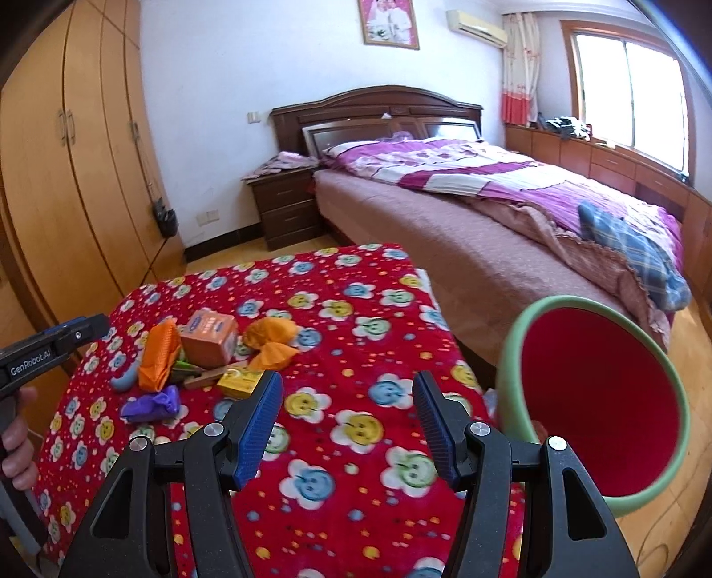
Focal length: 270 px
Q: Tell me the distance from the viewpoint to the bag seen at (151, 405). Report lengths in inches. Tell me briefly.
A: Looks like 8.0 inches.
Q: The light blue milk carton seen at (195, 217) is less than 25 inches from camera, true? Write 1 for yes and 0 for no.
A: I can't tell, because I don't see any light blue milk carton.
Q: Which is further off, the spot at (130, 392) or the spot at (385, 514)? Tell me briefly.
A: The spot at (130, 392) is the farther one.
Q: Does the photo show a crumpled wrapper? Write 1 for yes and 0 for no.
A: 1
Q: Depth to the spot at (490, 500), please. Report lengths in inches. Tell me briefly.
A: Approximately 1.8 inches.
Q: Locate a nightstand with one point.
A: (285, 208)
